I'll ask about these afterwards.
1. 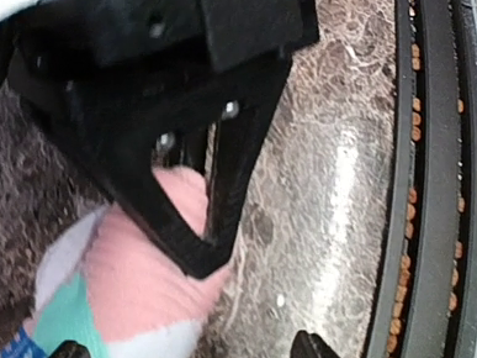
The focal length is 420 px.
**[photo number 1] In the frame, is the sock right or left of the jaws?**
left

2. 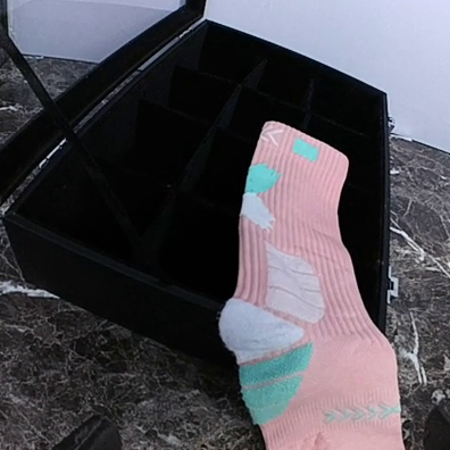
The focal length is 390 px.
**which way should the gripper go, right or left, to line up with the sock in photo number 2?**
right

